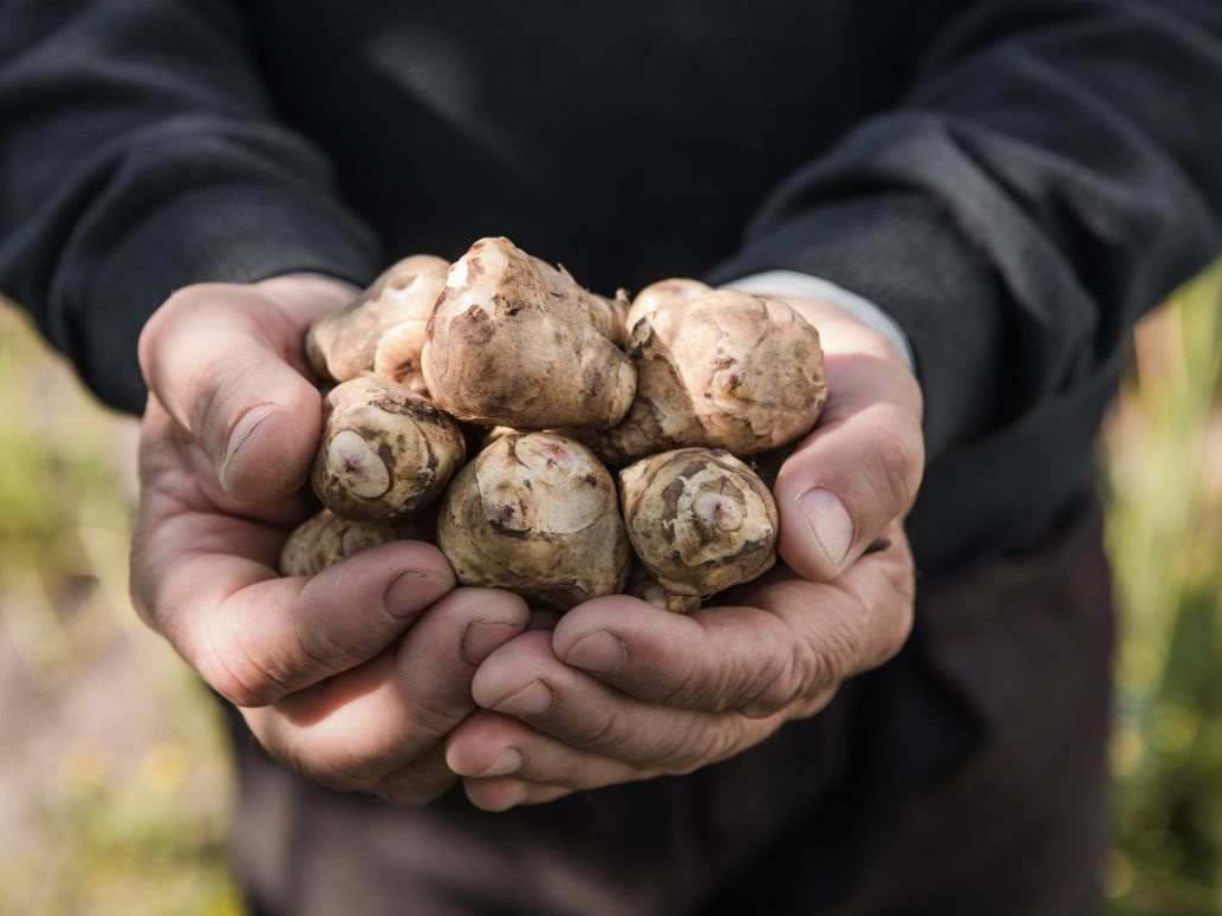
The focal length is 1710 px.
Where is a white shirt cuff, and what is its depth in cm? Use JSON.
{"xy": [831, 298], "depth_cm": 61.9}
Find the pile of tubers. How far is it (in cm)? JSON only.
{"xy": [557, 429], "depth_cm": 57.1}
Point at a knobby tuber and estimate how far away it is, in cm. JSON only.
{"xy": [717, 377], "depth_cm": 55.3}
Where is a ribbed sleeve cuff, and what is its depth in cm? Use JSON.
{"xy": [194, 258], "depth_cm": 62.4}
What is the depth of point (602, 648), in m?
0.505
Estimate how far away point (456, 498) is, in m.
0.546
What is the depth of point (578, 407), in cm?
55.6
